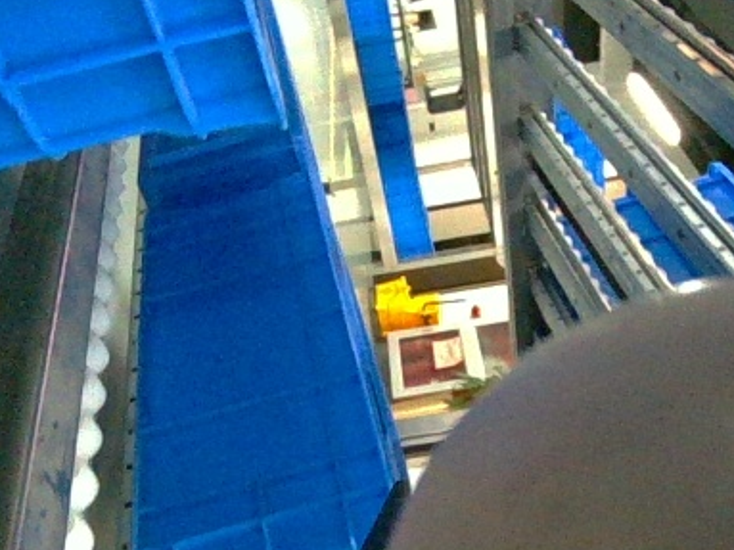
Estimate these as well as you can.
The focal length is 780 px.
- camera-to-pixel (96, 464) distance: 48.3 cm
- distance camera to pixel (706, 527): 6.2 cm
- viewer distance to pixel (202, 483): 45.9 cm
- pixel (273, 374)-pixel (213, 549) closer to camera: Pixel (213, 549)
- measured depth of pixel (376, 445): 46.0 cm
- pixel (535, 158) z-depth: 118.6 cm
